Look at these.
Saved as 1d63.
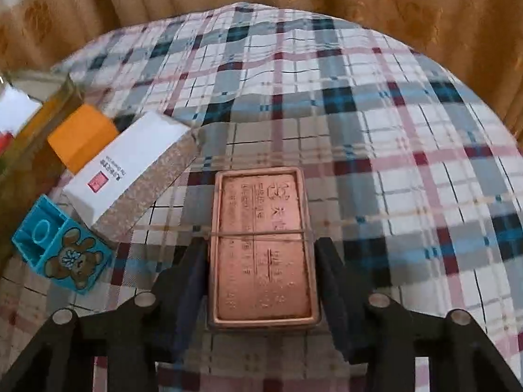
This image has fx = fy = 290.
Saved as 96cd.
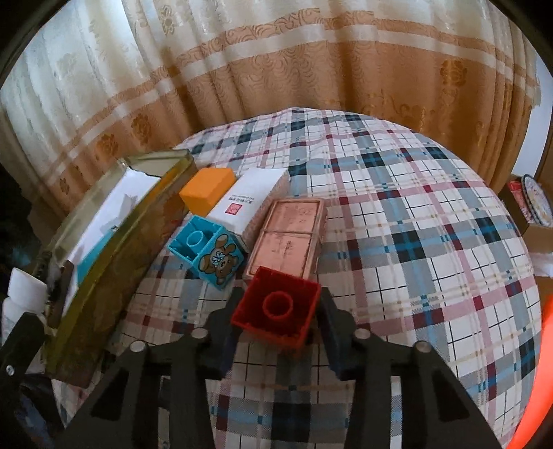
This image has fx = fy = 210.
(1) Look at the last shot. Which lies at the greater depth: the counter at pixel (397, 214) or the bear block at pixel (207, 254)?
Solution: The counter is the more distant one.
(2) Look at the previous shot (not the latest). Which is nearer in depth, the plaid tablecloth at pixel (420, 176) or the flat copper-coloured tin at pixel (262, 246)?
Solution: The flat copper-coloured tin is nearer the lens.
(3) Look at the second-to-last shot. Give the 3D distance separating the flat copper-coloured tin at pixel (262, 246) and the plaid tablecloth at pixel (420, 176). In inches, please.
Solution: Approximately 3.6 inches.
